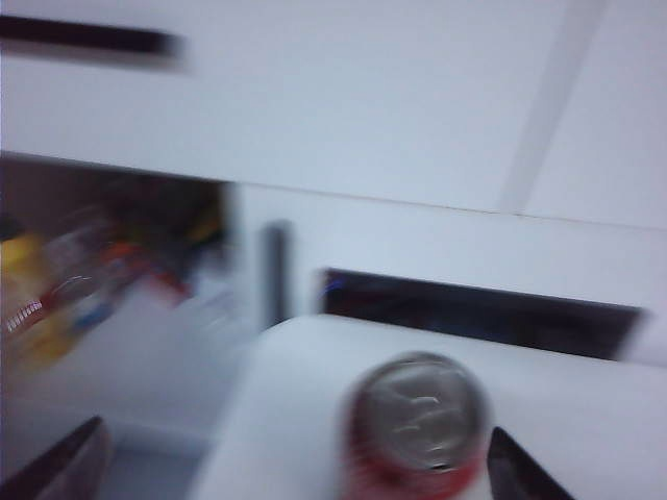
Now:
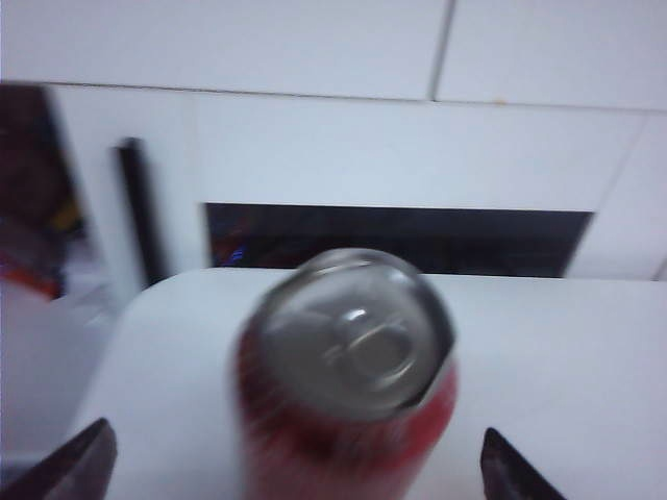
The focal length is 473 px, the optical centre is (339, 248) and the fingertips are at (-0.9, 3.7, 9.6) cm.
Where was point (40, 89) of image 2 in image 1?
[227, 183]
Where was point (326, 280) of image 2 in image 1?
[410, 372]
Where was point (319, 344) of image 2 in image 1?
[398, 415]
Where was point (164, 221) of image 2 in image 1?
[296, 276]
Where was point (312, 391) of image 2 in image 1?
[391, 445]
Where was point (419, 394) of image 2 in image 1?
[459, 457]
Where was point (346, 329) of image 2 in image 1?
[417, 408]
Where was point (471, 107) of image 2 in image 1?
[546, 221]
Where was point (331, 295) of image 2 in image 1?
[410, 382]
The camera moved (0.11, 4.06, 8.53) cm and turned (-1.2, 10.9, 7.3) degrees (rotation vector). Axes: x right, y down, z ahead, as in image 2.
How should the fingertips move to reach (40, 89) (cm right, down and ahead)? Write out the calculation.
In image 1: (227, 183)
Lens distortion: small
Without the rotation = (227, 183) rotated by (1.2, -10.9, -7.3) degrees = (117, 190)
Disparity in y = 190 - 89 = 101 px
Pixels from centre = 190 - 248 = -58 px
Depth = (focal length * move down - pixels from centre * move ahead) / disparity = (473 * 4.06 - (-58) * 8.53) / 101 = (1920.38 - (-494.74)) / 101 = 2415.12 / 101 = 23.9 cm
Right of the camera = (x - centre x) * depth / focal length = (40 - 339) * 23.9 / 473 = -15.1 cm
Down from the camera = (y - centre y) * depth / focal length = (89 - 248) * 23.9 / 473 = -8.0 cm
Offset = (right, down, depth) - fingertips = (-15.1, -8.0, 23.9) - (-0.9, 3.7, 9.6) = (-14.2, -11.7, 14.3) cm
Between the fingers? no
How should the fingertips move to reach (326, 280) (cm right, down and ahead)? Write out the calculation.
In image 1: (410, 372)
Lens distortion: small
Without the rotation = (410, 372) rotated by (1.2, -10.9, -7.3) degrees = (334, 356)
Disparity in y = 356 - 280 = 76 px
Pixels from centre = 356 - 248 = 108 px
Depth = (focal length * move down - pixels from centre * move ahead) / disparity = (473 * 4.06 - 108 * 8.53) / 76 = (1920.38 - 921.24) / 76 = 999.14 / 76 = 13.1 cm
Right of the camera = (x - centre x) * depth / focal length = (326 - 339) * 13.1 / 473 = -0.4 cm
Down from the camera = (y - centre y) * depth / focal length = (280 - 248) * 13.1 / 473 = 0.9 cm
Offset = (right, down, depth) - fingertips = (-0.4, 0.9, 13.1) - (-0.9, 3.7, 9.6) = (0.5, -2.8, 3.5) cm
Between the fingers? no
